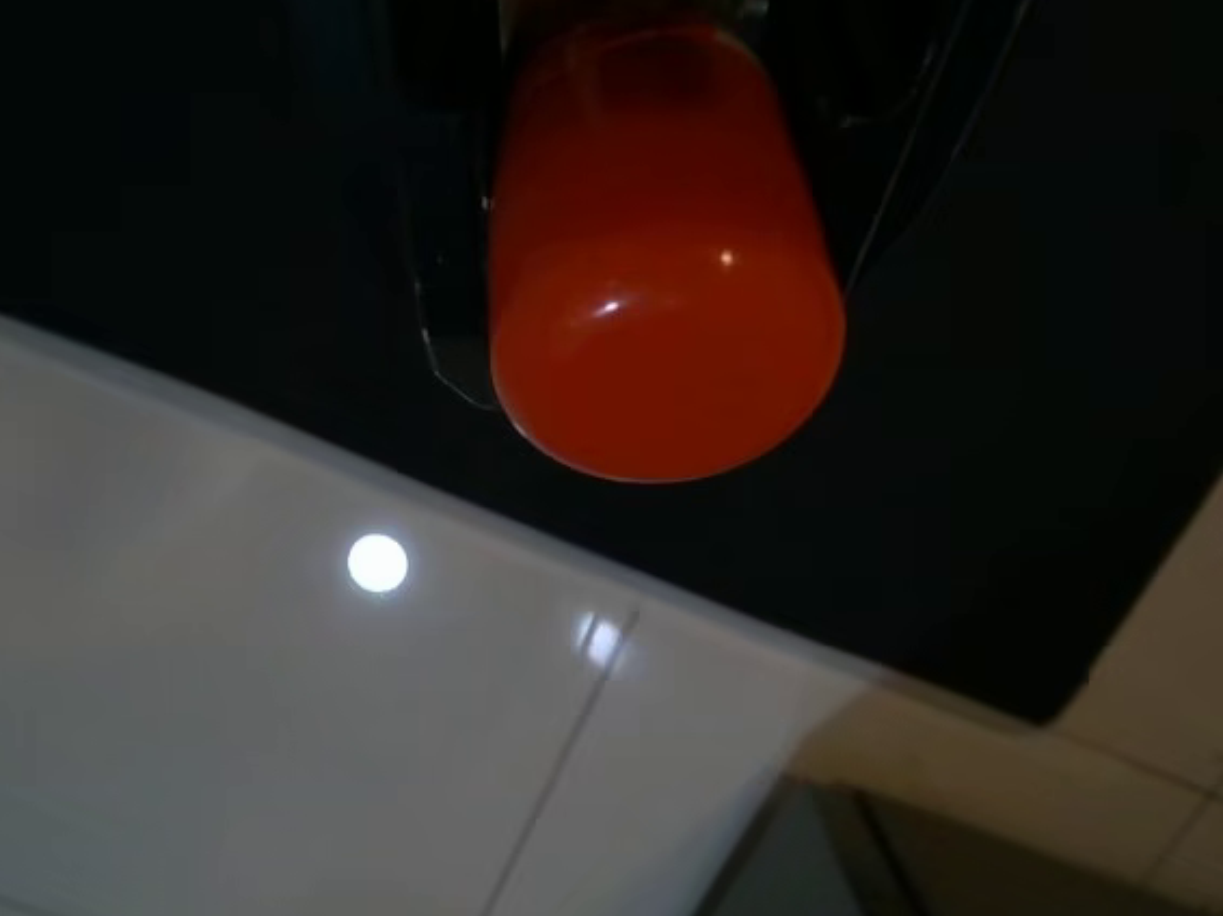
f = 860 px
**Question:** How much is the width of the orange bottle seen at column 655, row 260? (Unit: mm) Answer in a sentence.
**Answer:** The true width of the orange bottle seen at column 655, row 260 is 26 mm.

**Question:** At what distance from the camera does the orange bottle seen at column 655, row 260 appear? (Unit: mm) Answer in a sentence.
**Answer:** The orange bottle seen at column 655, row 260 has a depth from the camera of 61 mm.

